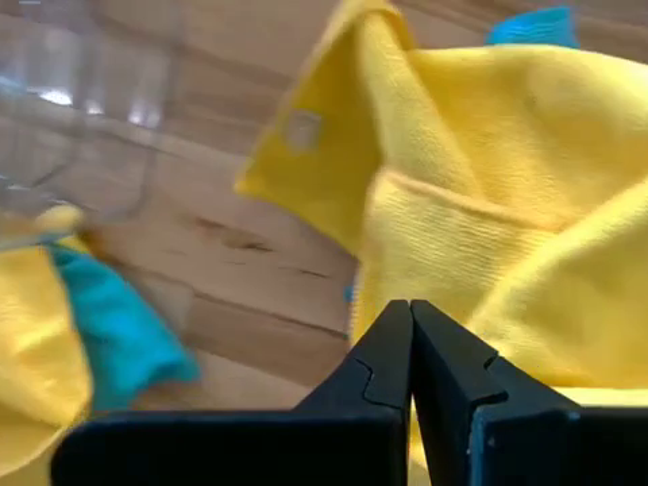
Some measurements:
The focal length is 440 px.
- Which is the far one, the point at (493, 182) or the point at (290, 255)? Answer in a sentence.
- That would be the point at (290, 255).
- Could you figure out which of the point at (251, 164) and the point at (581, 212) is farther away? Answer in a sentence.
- I think the point at (251, 164).
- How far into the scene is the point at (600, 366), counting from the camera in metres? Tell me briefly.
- About 0.167 metres.
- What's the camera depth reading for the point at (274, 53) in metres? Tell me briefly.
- Around 0.258 metres.
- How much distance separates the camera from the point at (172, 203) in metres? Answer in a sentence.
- It's 0.291 metres away.
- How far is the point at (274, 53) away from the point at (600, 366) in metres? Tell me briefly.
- Straight line: 0.232 metres.
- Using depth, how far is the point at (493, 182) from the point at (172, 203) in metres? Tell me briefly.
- About 0.200 metres.
